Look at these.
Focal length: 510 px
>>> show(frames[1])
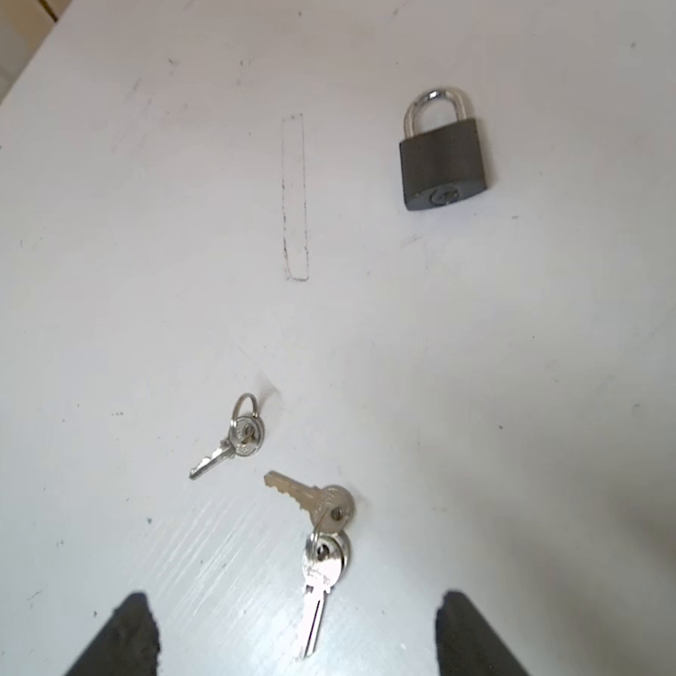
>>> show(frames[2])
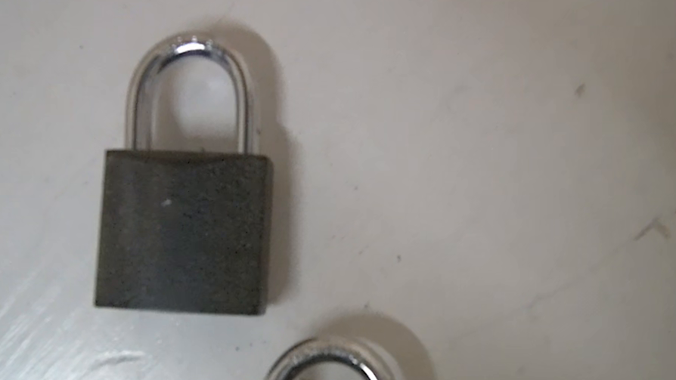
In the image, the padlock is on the left.
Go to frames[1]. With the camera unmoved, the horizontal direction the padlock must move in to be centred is left.
